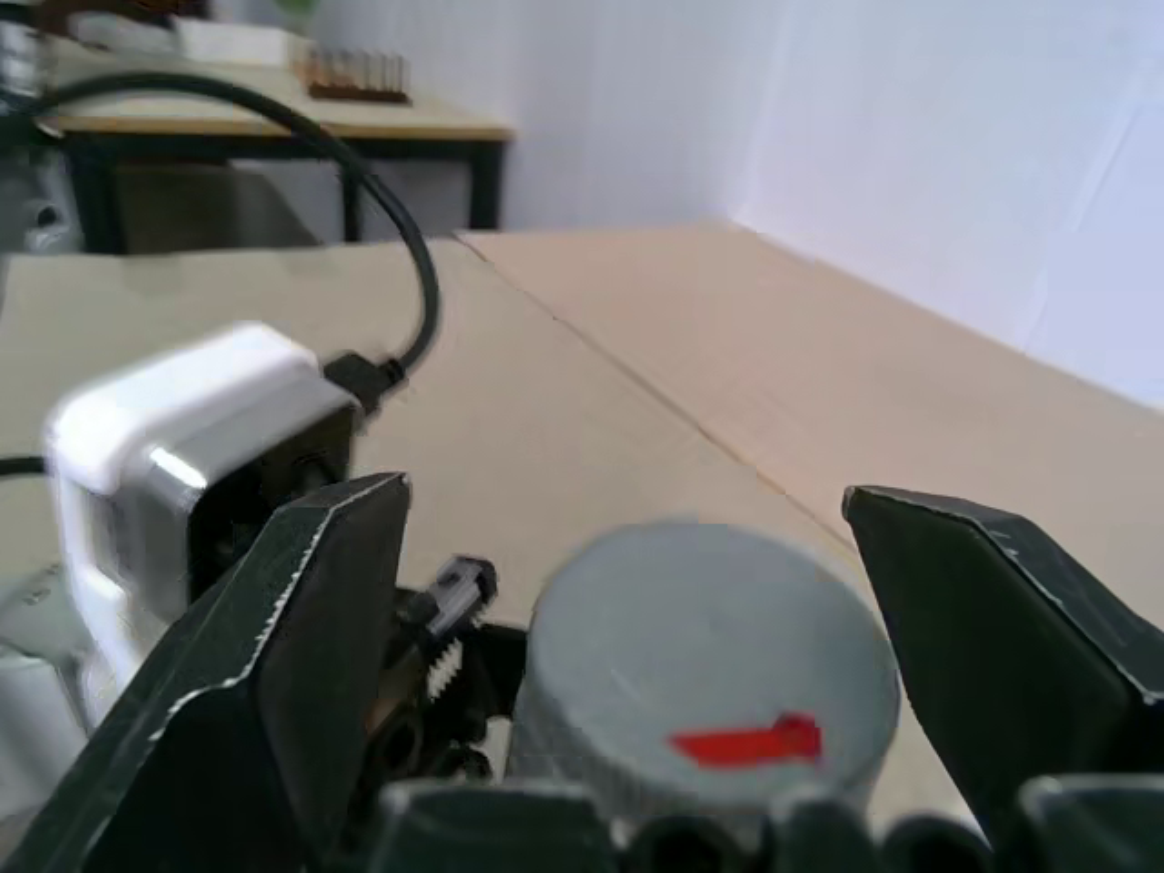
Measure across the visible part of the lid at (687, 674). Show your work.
Actual size ~ 4.5 cm
Opposite edges: (527, 644), (899, 715)
Size in pixels = sqrt((899 - 527)**2 + (715 - 644)**2) = 379 px
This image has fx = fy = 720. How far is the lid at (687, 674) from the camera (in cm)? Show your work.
Distance = focal length * actual size / size in pixels = 720 * 4.5 / 379 = 8.5 cm
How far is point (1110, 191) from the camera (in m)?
0.583
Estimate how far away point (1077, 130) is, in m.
0.595
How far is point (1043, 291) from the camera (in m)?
0.638
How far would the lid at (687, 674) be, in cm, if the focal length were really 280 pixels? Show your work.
Distance = focal length * actual size / size in pixels = 280 * 4.5 / 379 = 3.3 cm
